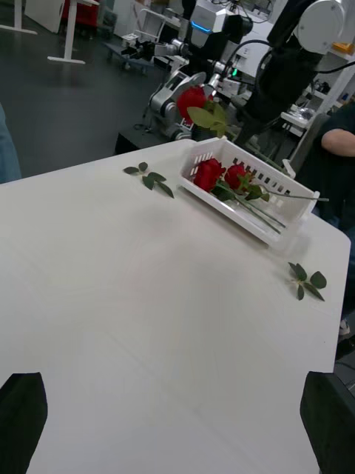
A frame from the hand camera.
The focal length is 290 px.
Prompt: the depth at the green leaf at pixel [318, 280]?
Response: 72.3 centimetres

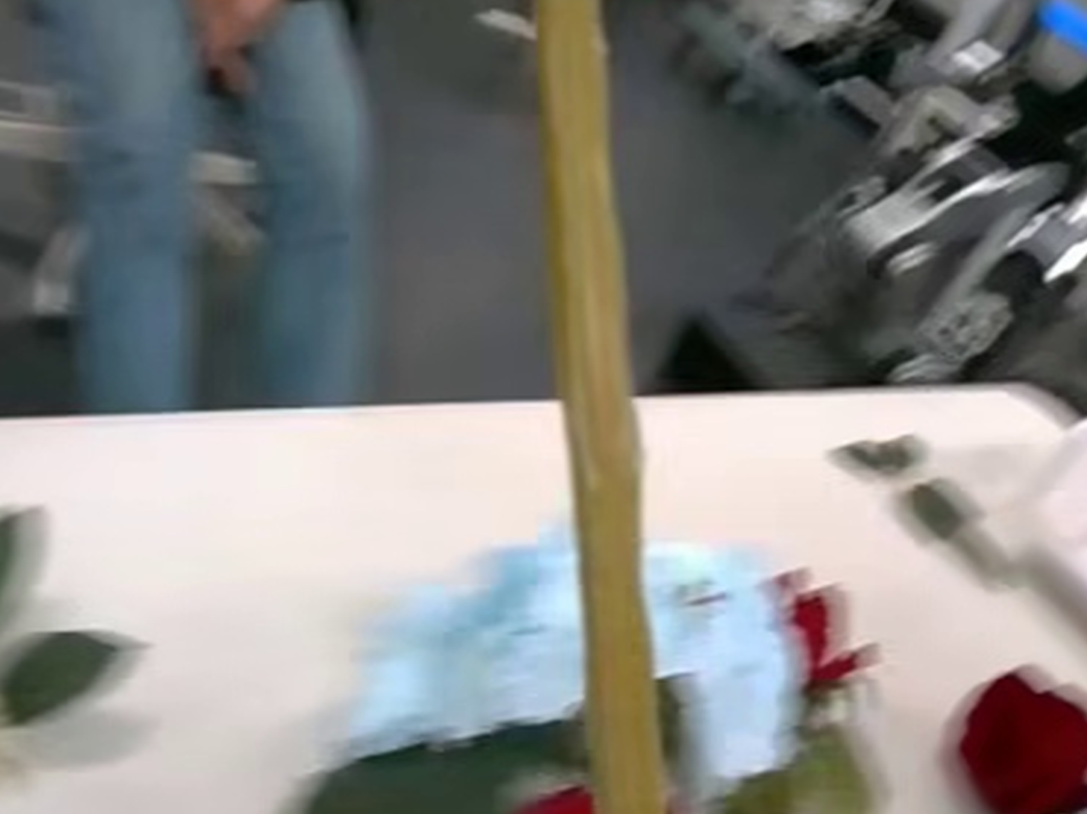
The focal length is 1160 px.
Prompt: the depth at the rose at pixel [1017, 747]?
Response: 58.3 centimetres

